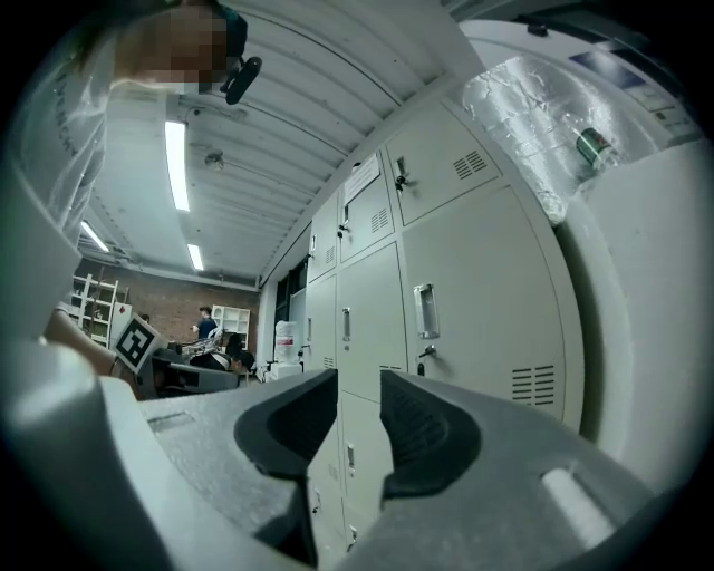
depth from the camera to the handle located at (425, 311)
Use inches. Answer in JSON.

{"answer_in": 13.5}

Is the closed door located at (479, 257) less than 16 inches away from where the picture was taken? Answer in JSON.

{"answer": true}

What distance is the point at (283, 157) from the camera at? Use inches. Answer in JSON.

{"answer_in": 58.8}

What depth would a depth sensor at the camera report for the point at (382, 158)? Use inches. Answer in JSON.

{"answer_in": 21.7}

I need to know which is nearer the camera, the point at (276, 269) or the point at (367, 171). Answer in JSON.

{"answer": "point at (367, 171)"}

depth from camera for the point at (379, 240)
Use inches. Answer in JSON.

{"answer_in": 19.5}

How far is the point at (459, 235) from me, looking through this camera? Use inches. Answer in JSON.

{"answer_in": 12.1}

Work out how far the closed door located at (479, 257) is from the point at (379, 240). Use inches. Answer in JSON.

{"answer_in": 11.3}

